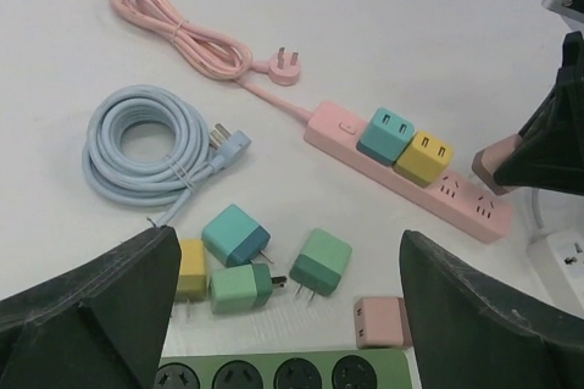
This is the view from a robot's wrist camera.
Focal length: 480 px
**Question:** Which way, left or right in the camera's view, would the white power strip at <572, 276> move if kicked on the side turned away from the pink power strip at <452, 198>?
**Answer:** left

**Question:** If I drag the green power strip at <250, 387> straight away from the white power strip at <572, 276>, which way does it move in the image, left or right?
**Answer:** left

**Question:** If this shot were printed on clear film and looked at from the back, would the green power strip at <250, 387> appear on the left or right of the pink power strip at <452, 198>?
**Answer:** right

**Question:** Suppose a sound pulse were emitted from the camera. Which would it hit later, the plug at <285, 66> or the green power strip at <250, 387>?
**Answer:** the plug

